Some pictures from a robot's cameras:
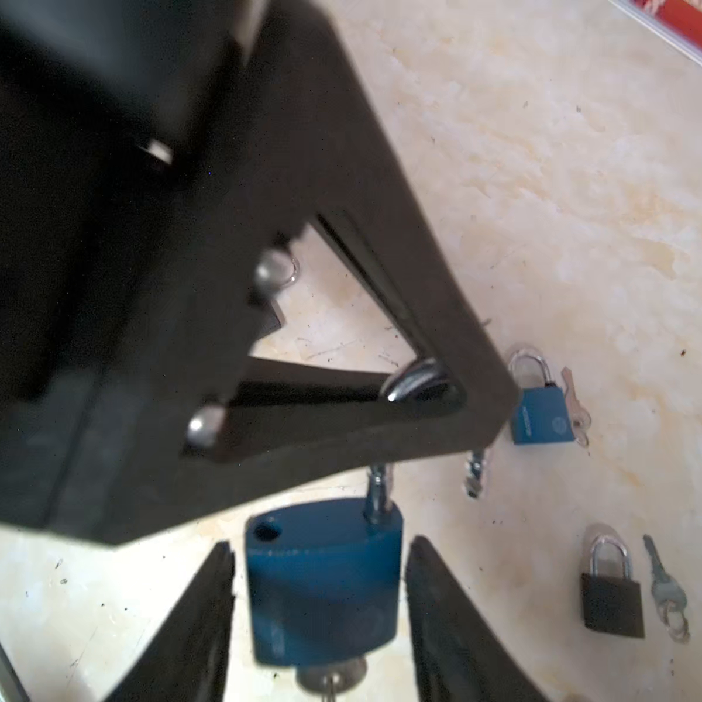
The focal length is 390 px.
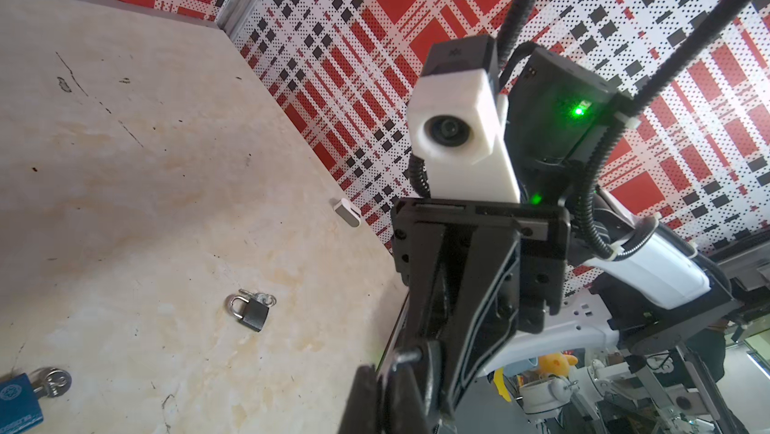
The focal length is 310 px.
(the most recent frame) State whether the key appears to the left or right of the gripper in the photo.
Left
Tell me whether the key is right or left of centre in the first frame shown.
Right
